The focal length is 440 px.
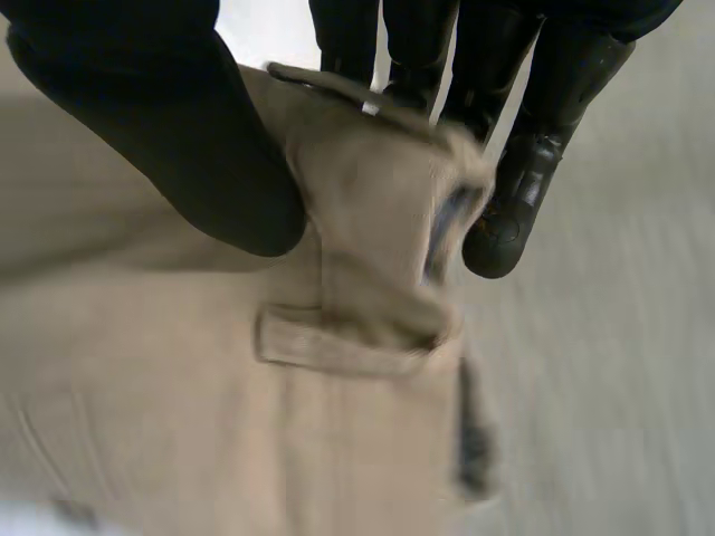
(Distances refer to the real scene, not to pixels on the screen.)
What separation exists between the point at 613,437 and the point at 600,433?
0.048 feet

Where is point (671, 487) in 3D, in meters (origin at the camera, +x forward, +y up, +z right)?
(0.508, -0.260, 0.371)

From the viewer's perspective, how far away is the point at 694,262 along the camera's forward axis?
53.3 cm

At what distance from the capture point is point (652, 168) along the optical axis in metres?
0.569

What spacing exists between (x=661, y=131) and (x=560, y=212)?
0.160 metres

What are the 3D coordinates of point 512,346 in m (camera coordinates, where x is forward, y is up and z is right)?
(0.615, -0.115, 0.222)

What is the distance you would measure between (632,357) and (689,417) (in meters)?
0.084

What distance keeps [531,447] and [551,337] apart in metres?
0.148

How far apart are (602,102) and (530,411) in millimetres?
441

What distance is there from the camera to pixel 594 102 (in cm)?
61.6

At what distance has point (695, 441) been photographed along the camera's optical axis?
505mm

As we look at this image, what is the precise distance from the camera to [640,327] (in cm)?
54.7

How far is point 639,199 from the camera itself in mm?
571

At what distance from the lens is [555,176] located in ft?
2.045

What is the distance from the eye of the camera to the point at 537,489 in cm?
57.1

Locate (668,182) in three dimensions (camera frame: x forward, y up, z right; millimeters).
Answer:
(559, 105, 404)

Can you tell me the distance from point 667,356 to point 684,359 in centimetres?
1.7

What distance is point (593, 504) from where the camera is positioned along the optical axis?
1.772ft
